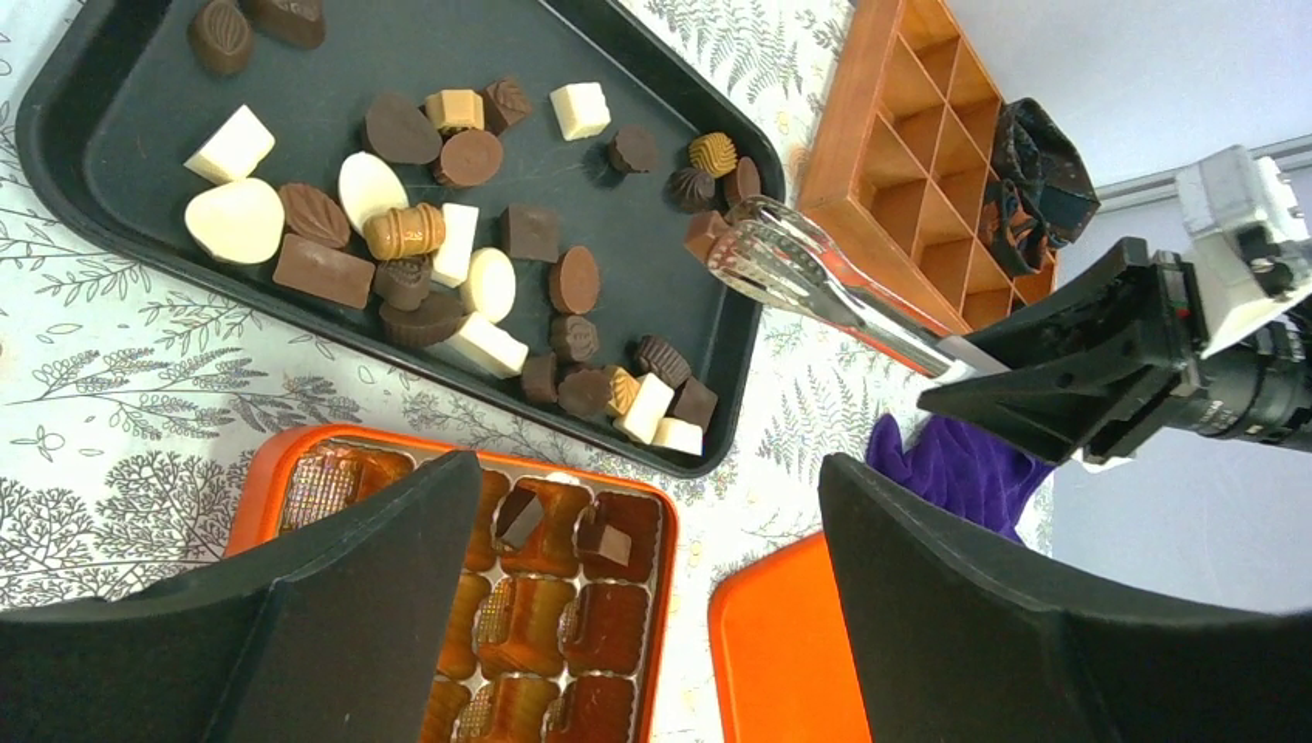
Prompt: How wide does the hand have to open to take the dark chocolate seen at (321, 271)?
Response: The dark chocolate seen at (321, 271): about 0.020 m.

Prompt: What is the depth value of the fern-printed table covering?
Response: I'd estimate 0.247 m.

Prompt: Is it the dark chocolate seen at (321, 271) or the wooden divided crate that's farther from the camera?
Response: That's the wooden divided crate.

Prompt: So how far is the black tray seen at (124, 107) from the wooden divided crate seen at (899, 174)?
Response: Roughly 0.502 m in a straight line.

